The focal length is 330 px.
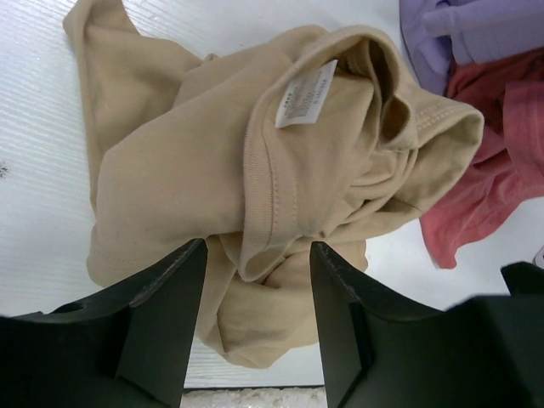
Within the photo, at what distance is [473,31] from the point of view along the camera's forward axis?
241mm

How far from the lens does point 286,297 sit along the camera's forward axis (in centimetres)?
20.3

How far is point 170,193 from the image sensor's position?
154mm

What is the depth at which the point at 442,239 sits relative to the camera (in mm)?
375

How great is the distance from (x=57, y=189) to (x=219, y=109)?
0.12 meters

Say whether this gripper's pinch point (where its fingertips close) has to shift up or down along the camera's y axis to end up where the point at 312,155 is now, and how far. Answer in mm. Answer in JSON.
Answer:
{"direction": "up", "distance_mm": 42}

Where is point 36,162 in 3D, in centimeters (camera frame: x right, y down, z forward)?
(-13.4, -2.7, 18.9)

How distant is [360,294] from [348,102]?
0.11 metres

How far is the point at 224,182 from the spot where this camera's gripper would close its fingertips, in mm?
34

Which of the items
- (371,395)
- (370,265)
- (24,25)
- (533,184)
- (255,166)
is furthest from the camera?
(370,265)

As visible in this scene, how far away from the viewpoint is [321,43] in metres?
0.14

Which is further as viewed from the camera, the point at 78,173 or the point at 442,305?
the point at 442,305

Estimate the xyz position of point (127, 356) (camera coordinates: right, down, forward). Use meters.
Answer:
(-0.029, 0.030, 0.068)

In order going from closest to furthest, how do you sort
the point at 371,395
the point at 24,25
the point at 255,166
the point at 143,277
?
the point at 371,395 < the point at 143,277 < the point at 255,166 < the point at 24,25

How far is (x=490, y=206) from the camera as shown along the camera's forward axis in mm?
409

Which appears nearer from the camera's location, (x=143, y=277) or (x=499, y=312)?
(x=499, y=312)

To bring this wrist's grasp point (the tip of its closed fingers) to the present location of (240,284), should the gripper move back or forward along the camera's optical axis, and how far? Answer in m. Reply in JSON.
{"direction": "forward", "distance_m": 0.044}

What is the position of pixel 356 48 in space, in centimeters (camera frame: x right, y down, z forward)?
(4.1, -7.6, 15.5)

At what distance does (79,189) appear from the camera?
0.664 ft

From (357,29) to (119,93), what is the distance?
0.14 meters

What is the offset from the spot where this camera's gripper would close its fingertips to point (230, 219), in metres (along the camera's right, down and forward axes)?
(-0.012, -0.012, 0.006)

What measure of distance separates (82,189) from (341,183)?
156 millimetres

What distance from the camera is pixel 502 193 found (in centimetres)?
40.0

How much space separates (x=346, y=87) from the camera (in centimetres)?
16.4

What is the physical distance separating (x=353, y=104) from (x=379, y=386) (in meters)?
0.13

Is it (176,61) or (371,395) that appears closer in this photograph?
(371,395)

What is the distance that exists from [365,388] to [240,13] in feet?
0.78
